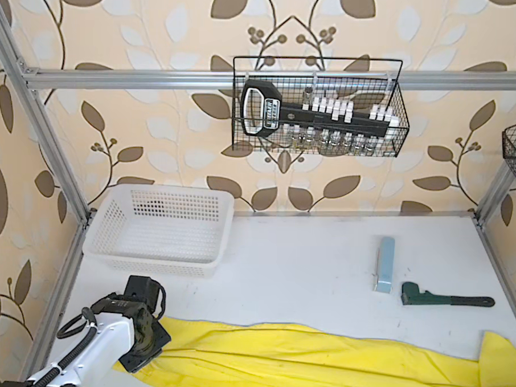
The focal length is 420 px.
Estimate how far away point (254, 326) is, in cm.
97.9
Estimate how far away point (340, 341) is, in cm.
94.5
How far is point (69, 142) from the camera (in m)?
1.086
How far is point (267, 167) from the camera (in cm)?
114.1
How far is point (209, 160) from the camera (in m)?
1.117
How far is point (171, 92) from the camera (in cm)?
97.4
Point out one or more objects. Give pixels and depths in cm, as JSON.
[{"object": "black socket set holder", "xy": [263, 109], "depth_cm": 86.2}, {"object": "green pipe wrench", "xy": [410, 293], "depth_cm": 103.3}, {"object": "back black wire basket", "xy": [349, 105], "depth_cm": 83.1}, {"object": "white plastic basket", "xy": [140, 229], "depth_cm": 118.1}]
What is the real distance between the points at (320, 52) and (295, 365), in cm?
67.3
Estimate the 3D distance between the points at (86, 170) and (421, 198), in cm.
95.4
